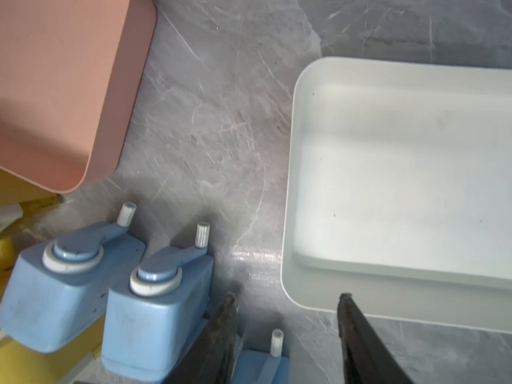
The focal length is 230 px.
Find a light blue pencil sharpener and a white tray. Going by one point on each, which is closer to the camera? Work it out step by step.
Light blue pencil sharpener: pixel (65, 271), depth: about 16.6 cm
White tray: pixel (452, 198), depth: about 20.7 cm
Depths: 16.6 < 20.7
Closer: light blue pencil sharpener
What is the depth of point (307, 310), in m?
0.235
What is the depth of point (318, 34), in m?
0.202
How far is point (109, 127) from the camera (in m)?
0.197
